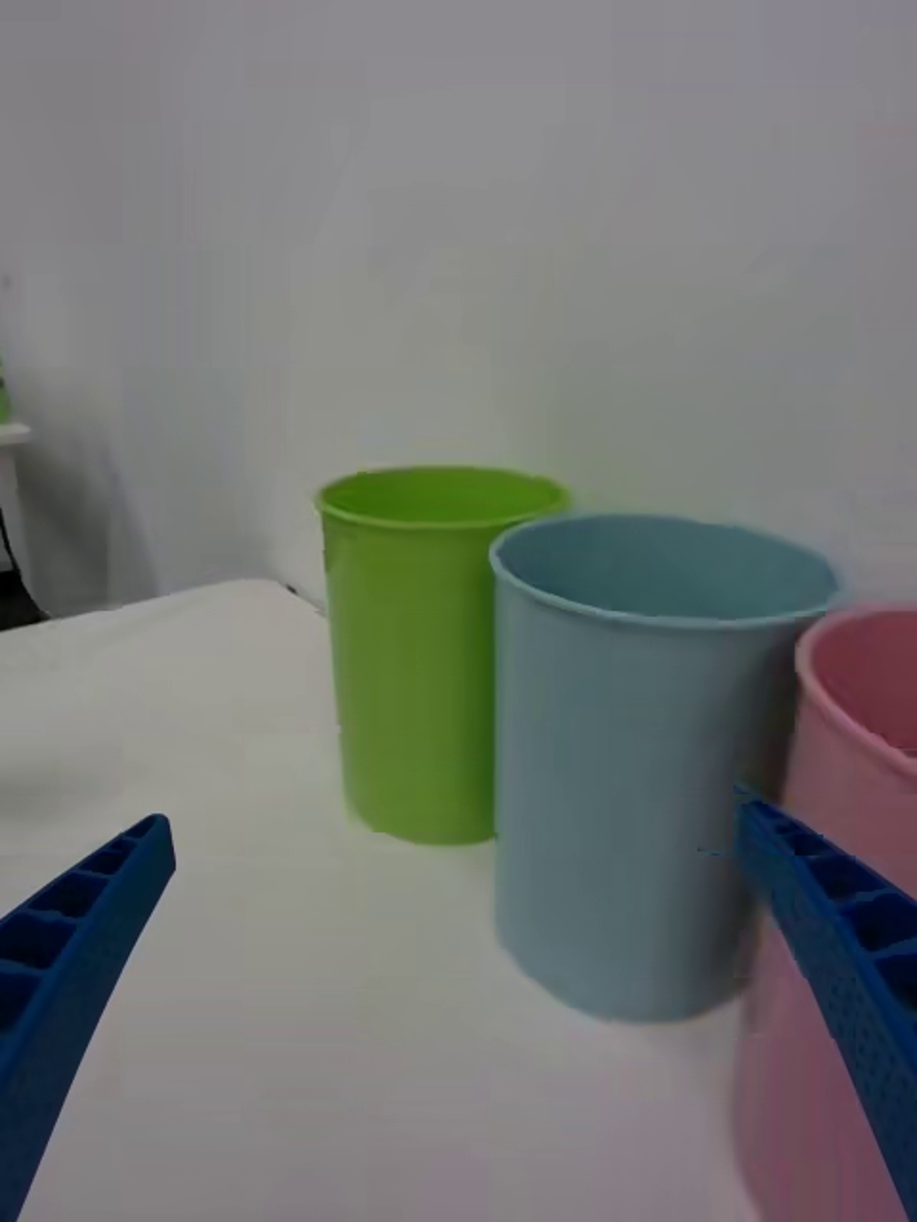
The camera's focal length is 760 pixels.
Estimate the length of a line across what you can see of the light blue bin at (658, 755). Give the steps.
Physical size: about 26.7 cm
Opposite edges: (665, 518), (665, 1022)
Size in pixels = 1022 - 518 = 504 px
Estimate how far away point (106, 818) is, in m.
0.52
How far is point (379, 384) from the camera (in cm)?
66.7
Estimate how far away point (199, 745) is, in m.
0.60
